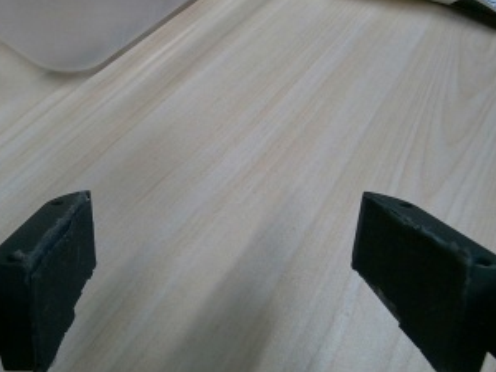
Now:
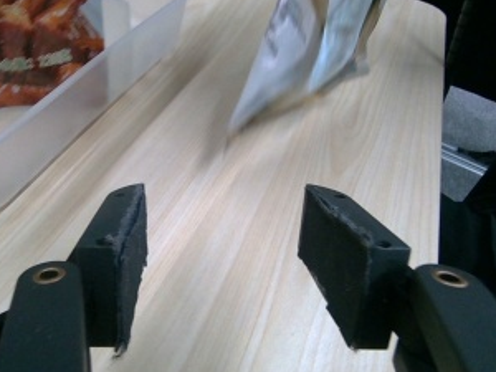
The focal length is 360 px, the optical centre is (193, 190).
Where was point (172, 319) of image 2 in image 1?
[276, 213]
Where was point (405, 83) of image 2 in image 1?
out of view
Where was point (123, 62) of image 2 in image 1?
out of view
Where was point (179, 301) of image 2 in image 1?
[283, 196]
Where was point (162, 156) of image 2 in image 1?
[268, 47]
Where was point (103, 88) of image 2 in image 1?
out of view
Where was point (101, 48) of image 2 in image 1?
out of view
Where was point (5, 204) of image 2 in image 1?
[97, 68]
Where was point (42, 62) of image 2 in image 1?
out of view
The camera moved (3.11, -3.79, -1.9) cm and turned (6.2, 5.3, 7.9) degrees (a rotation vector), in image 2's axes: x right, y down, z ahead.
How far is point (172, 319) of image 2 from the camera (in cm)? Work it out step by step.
Match in image 1: (276, 213)
Lens distortion: small
Corrected for the turn = (276, 213) rotated by (-6.2, -5.3, -7.9) degrees = (247, 242)
Disparity in y = 242 - 319 = -77 px
Pixels from centre = 242 - 190 = 52 px
Depth = (focal length * move down - pixels from centre * move ahead) / disparity = (360 * (-3.79) - 52 * (-1.9)) / (-77) = (-1364.4 - (-98.8)) / (-77) = -1265.6 / (-77) = 16.4 cm
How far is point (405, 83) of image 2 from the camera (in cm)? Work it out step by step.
Match in image 1: out of view, so can't triangulate
Depth ≈ 31.8 cm
